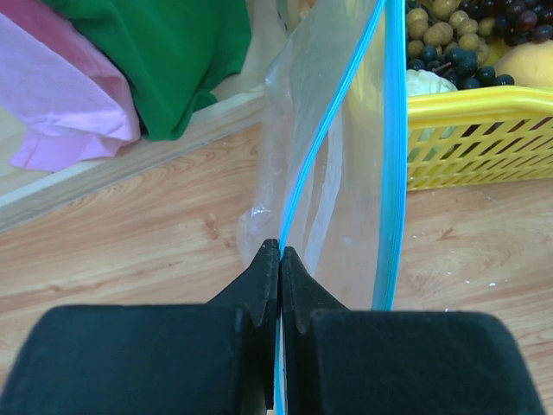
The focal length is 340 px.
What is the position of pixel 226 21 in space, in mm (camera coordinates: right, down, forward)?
(-75, -259, 458)

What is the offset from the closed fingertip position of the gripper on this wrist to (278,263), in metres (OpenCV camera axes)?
(0.000, 0.000, -0.029)

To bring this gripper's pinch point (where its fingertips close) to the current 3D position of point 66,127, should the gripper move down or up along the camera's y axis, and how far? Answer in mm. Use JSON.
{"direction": "up", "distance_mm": 78}

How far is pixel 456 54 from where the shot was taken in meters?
0.34

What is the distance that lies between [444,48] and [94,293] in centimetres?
52.3

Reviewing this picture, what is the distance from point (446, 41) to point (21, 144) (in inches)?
22.96

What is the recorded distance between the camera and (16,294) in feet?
1.39

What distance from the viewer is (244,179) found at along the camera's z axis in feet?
1.44

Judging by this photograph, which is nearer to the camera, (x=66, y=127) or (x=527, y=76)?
(x=66, y=127)

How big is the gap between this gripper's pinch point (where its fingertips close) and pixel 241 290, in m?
0.06

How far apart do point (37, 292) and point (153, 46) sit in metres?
0.34

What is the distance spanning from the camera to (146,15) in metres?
0.28

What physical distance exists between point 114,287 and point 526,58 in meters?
0.54

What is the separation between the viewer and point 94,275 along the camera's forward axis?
422 millimetres

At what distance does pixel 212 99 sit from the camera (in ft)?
1.46

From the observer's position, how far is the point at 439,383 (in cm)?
3.0

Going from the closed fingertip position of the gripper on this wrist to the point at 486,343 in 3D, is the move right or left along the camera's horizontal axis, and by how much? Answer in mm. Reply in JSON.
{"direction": "right", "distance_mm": 21}

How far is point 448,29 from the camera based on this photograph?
0.39 metres

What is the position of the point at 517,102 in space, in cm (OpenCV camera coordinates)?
(12.3, -5.7, 17.4)

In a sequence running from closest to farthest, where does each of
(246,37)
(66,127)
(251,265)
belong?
(251,265), (66,127), (246,37)

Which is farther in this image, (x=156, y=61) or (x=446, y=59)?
(x=446, y=59)

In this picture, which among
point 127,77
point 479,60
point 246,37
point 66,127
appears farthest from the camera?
point 246,37

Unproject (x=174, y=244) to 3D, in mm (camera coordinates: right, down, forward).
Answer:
(-134, 42, 423)

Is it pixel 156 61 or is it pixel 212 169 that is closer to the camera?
pixel 156 61

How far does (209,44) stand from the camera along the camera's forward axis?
441 millimetres

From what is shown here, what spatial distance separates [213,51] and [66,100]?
0.29 m

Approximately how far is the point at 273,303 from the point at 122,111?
0.19 metres
